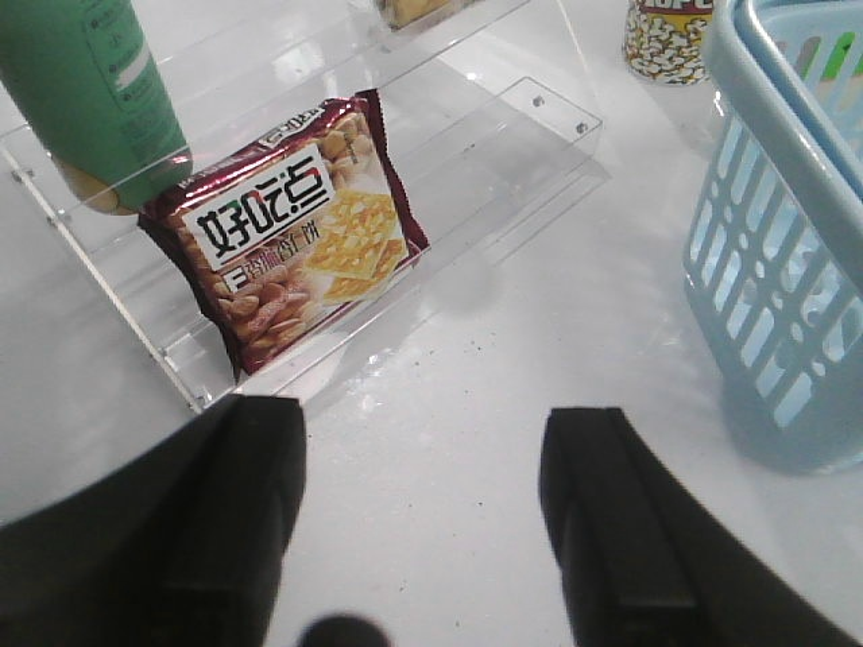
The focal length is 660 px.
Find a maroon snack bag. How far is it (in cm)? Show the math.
Pixel: (294, 229)
Edge pixels: (193, 291), (392, 167)
Size in the image = √((392 − 193)² + (291 − 167)²) = 234 px
True size ≈ 13.6 cm
Depth = focal length × true size / size in the image = 660 × 13.6 / 234 = 38.4 cm
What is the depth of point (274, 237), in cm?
35.6
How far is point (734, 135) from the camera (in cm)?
33.9
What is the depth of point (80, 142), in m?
0.314
